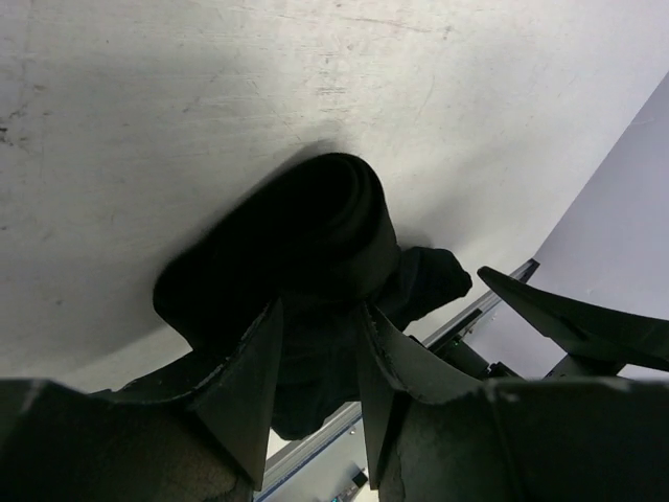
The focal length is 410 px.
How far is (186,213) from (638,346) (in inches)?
8.04

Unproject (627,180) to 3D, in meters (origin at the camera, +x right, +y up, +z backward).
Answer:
(0.461, 0.118, -0.634)

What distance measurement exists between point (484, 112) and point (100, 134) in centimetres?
18.3

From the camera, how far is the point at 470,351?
1.854ft

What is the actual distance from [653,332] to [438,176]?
12.5 centimetres

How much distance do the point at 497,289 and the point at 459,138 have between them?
0.106 m

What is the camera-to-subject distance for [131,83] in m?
0.082

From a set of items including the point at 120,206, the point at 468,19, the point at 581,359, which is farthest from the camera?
the point at 581,359

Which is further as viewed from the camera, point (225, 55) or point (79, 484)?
point (225, 55)

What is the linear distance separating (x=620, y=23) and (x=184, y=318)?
329mm

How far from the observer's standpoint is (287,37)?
101 mm

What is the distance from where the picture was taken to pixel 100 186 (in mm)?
91

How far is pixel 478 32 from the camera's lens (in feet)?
0.524

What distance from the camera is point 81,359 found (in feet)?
0.392

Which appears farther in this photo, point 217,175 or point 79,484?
point 217,175

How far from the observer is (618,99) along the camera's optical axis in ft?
1.370

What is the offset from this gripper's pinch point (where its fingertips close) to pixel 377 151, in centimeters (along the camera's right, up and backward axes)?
(2.3, 5.8, -1.3)

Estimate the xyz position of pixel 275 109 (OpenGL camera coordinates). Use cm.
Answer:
(-1.6, 4.0, -11.3)

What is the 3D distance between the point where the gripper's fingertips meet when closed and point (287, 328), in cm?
2.3

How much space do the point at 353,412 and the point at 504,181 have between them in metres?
0.293

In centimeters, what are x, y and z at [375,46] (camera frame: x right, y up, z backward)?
(1.3, 6.4, -12.5)

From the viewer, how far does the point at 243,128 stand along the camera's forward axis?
0.109m

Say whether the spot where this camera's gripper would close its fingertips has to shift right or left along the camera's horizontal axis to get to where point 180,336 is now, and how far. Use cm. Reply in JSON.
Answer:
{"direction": "left", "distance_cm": 4.9}

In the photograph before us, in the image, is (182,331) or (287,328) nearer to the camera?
(182,331)

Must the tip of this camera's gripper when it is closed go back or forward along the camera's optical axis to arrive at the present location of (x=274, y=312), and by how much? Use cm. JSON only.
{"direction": "back", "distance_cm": 2.1}

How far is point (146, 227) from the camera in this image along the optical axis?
0.107 m

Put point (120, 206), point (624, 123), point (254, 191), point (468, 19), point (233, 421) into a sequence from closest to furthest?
1. point (233, 421)
2. point (120, 206)
3. point (254, 191)
4. point (468, 19)
5. point (624, 123)
